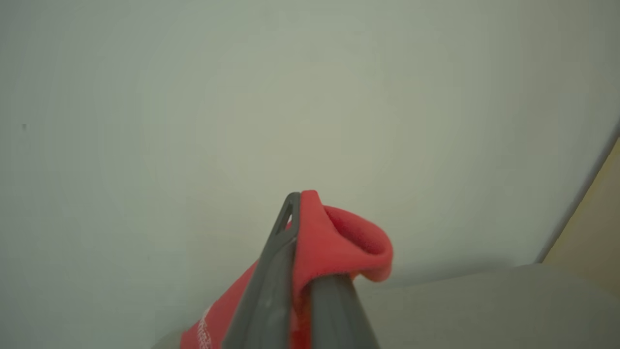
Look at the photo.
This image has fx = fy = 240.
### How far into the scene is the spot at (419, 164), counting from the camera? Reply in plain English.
The camera's distance to the spot at (419, 164) comes out to 454 millimeters.

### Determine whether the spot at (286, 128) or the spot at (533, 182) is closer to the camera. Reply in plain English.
The nearer to the camera, of the spot at (286, 128) and the spot at (533, 182), is the spot at (286, 128).

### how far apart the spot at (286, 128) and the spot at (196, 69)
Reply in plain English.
The vector from the spot at (286, 128) to the spot at (196, 69) has a length of 145 millimeters.

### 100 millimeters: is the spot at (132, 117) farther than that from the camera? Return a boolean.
True

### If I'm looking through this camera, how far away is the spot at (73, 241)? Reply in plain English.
The estimated depth of the spot at (73, 241) from the camera is 372 millimeters.

